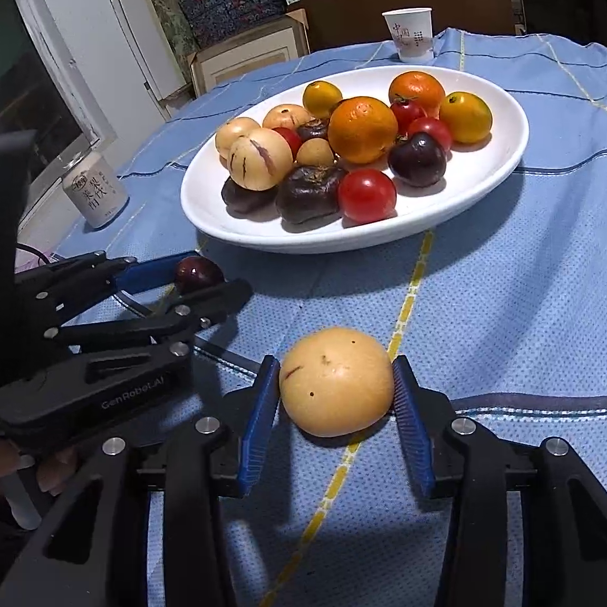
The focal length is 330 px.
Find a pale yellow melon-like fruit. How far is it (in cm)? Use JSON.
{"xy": [337, 387], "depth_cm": 10.1}
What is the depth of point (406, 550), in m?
0.081
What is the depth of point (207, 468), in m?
0.062
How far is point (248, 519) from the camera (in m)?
0.101
